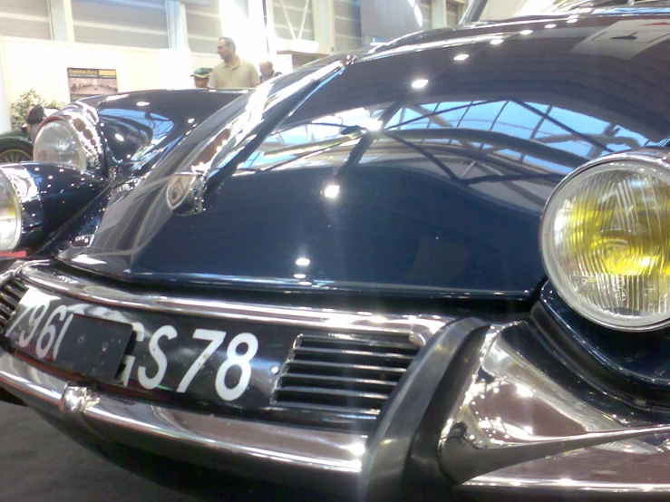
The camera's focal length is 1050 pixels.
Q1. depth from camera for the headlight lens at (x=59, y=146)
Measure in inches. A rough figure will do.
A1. About 111 in.

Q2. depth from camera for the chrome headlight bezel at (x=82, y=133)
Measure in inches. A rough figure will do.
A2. About 108 in.

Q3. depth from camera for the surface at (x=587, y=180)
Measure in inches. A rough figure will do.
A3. About 69 in.

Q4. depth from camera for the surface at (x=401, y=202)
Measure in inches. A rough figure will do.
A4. About 78 in.

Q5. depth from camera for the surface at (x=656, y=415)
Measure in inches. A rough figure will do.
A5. About 66 in.

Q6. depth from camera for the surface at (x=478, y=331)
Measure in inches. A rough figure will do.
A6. About 69 in.

